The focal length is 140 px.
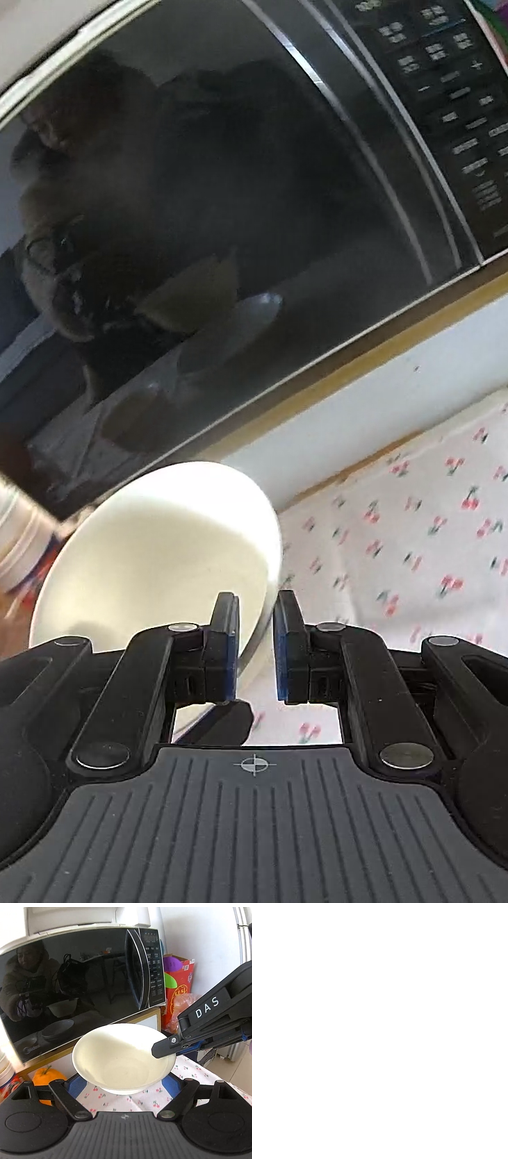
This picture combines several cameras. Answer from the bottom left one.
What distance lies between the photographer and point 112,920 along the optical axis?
33.4cm

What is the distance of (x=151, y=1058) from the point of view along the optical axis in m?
0.184

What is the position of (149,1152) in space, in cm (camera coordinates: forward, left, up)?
(3.6, -0.8, -4.1)

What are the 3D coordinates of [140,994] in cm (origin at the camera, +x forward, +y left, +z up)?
(41.1, -4.2, 11.3)

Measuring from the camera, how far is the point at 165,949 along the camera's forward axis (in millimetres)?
786

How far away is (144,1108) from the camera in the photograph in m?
0.275

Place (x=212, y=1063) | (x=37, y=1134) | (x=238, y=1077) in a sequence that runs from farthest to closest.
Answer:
(x=212, y=1063), (x=238, y=1077), (x=37, y=1134)

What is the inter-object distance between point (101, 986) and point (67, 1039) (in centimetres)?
15.5

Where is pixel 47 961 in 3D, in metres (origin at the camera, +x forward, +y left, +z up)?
(0.244, 0.163, 0.153)

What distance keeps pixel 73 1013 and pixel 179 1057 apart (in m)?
0.311

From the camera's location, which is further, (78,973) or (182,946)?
(182,946)

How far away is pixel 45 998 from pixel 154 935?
348 millimetres

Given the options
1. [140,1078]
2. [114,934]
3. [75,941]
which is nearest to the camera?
[140,1078]

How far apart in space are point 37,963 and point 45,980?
1.71 inches

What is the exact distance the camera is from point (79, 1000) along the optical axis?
1.050ft

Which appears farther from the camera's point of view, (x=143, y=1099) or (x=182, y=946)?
(x=182, y=946)

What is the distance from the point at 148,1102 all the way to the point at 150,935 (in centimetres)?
44.5

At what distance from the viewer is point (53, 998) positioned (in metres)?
0.282

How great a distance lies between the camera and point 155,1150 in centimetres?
3.7

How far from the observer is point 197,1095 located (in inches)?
3.31

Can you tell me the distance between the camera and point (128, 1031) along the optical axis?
8.01 inches

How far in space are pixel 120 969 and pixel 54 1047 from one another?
258 millimetres

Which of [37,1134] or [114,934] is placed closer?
[37,1134]
